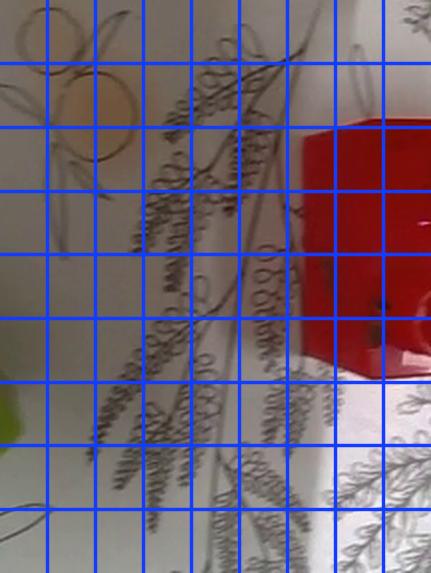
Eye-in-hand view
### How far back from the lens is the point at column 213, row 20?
10.6 cm.

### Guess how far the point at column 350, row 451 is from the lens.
Depth: 11.6 cm.

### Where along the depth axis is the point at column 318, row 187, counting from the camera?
Roughly 10.6 cm from the viewpoint.

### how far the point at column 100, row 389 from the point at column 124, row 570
That's roughly 2.6 cm.

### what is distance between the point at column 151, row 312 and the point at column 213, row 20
~4.0 cm

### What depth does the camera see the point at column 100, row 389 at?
About 10.5 cm.

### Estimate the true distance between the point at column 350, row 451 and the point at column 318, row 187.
~4.0 cm

